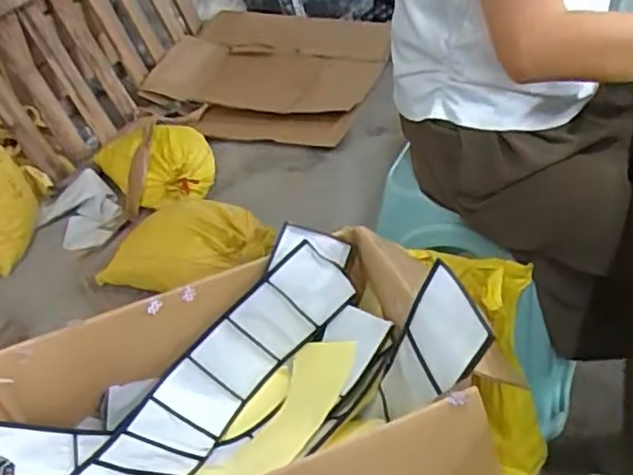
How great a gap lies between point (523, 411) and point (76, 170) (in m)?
1.57

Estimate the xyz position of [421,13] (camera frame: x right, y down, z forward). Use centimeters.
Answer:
(13.9, -29.7, 83.9)

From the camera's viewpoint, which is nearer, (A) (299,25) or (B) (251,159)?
(B) (251,159)

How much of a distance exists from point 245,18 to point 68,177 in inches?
41.07

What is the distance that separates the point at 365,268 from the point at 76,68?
1799 millimetres

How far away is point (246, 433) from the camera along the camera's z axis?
0.71 m

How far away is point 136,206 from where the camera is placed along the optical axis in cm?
187.6

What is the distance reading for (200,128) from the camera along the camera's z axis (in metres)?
2.10

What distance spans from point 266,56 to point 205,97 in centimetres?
29.7

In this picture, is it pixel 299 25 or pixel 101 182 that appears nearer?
pixel 101 182

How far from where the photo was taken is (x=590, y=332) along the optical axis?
3.126ft

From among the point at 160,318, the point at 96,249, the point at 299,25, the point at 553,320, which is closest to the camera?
the point at 160,318

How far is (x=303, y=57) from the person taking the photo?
2380 millimetres

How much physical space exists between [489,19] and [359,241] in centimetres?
28.0

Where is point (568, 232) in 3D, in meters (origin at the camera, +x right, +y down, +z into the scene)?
(0.312, -0.006, 0.784)

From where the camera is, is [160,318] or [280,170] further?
[280,170]

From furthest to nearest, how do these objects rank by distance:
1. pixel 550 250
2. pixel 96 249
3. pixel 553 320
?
pixel 96 249 > pixel 553 320 > pixel 550 250

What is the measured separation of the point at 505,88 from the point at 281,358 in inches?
17.60

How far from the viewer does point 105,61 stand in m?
2.30

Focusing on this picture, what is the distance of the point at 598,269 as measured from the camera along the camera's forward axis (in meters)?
0.82

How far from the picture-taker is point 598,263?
31.85 inches

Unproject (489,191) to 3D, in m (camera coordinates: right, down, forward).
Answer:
(0.226, -0.060, 0.824)

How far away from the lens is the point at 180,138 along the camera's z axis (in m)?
1.89
